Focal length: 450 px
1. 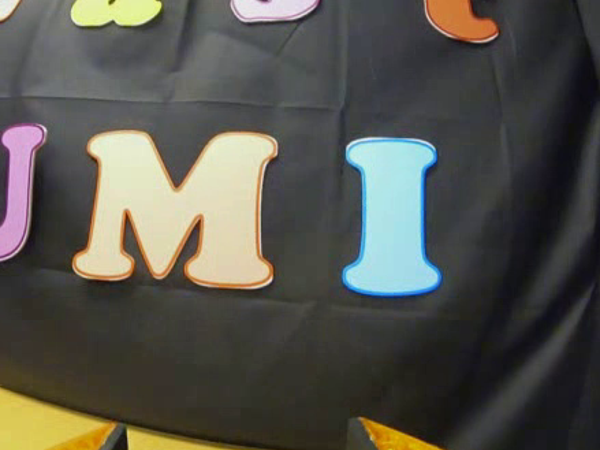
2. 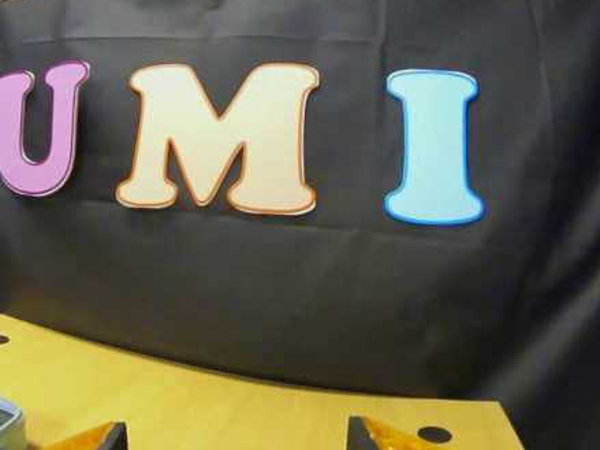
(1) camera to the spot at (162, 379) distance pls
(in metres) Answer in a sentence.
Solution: The range from the camera to the spot at (162, 379) is 0.675 meters.
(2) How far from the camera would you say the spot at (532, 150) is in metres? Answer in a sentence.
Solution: In camera coordinates, the spot at (532, 150) has a depth of 0.706 meters.
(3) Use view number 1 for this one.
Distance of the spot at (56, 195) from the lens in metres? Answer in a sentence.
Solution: The camera's distance to the spot at (56, 195) comes out to 0.727 meters.
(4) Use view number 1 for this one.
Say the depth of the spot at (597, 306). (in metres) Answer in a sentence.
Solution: The spot at (597, 306) sits 0.733 meters from the camera.
